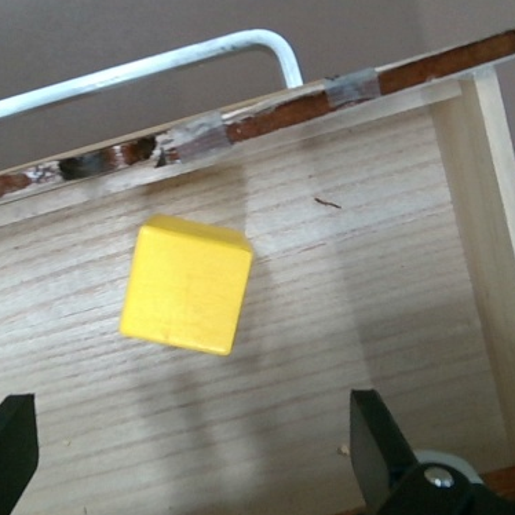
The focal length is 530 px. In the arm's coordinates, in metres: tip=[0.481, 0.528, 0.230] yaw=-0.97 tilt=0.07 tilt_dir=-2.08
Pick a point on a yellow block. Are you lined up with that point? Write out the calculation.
Yellow block: pixel (190, 267)
Where the gripper would land: (197, 316)
Offset right in the picture: about -0.003 m
Offset up in the picture: about 0.021 m
Picture right, in the arm's axes = (cos(yaw), sin(yaw)) = (cos(-0.97), sin(-0.97)) = (0.565, -0.825)
Picture up, in the arm's axes = (-sin(yaw), cos(yaw)) = (0.825, 0.565)
Move = offset right * picture right + offset up * picture up = -0.003 * (0.565, -0.825) + 0.021 * (0.825, 0.565) = (0.016, 0.014) m
Goal = tip + move = (0.481, 0.528) + (0.016, 0.014) = (0.497, 0.542) m
Length of the move = sqrt(0.016^2 + 0.014^2) = 0.021 m
Lined up (within 0.02 m)? 0.021 >= 0.02, so no
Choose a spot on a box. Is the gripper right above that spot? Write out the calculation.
Box: pixel (371, 187)
Where the gripper would land: (197, 316)
Offset right in the picture: about 0.090 m
Offset up in the picture: about 0.048 m
Picture right, in the arm's axes = (cos(yaw), sin(yaw)) = (cos(-0.97), sin(-0.97)) = (0.565, -0.825)
Picture up, in the arm's axes = (-sin(yaw), cos(yaw)) = (0.825, 0.565)
Move = offset right * picture right + offset up * picture up = 0.090 * (0.565, -0.825) + 0.048 * (0.825, 0.565) = (0.090, -0.047) m
Goal = tip + move = (0.481, 0.528) + (0.090, -0.047) = (0.571, 0.481) m
Length of the move = sqrt(0.090^2 + (-0.047)^2) = 0.102 m
Lined up (within 0.02 m)? 0.102 >= 0.02, so no
